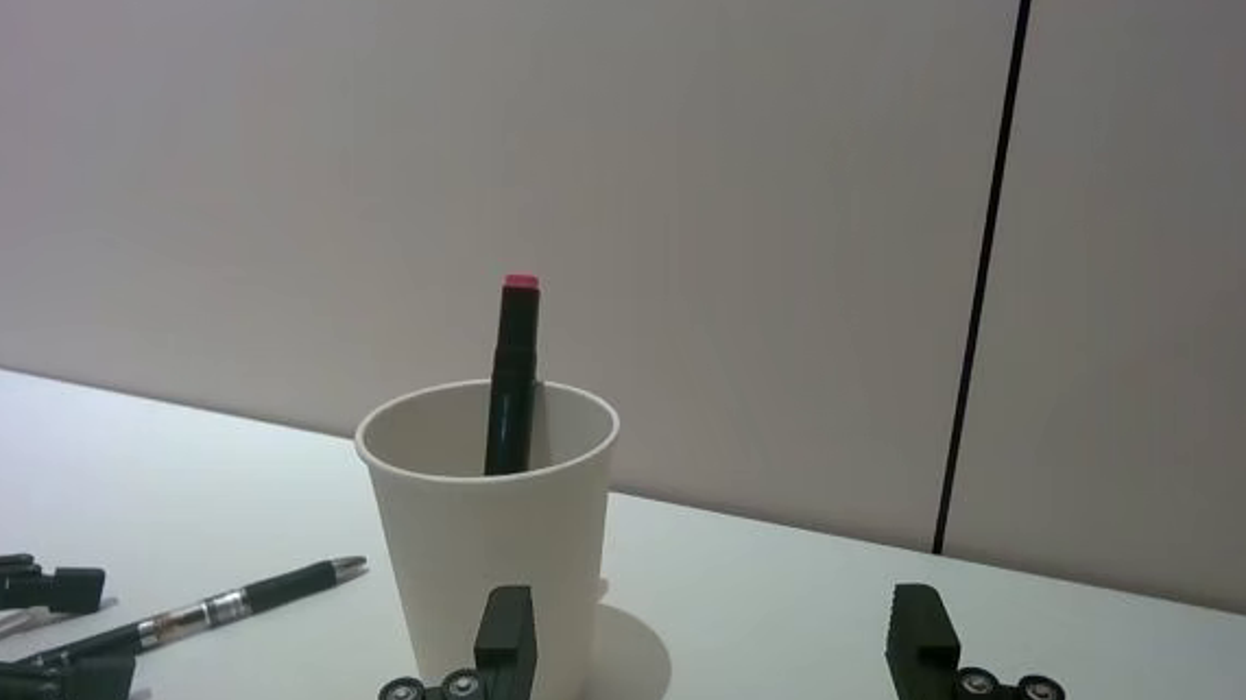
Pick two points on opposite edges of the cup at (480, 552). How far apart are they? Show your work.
Physical span ≈ 7.1 cm
Edges: (386, 541), (600, 566)
Span in the image = √((600 - 386)² + (566 - 541)²) = 215 px
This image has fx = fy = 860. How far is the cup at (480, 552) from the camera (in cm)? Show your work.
Depth = focal length · physical span / span in the image = 860 · 7.1 / 215 = 28.4 cm
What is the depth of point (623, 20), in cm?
39.5
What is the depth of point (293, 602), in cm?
38.6
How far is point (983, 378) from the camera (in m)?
0.40
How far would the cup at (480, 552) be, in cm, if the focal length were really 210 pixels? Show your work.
Depth = focal length · physical span / span in the image = 210 · 7.1 / 215 = 6.9 cm
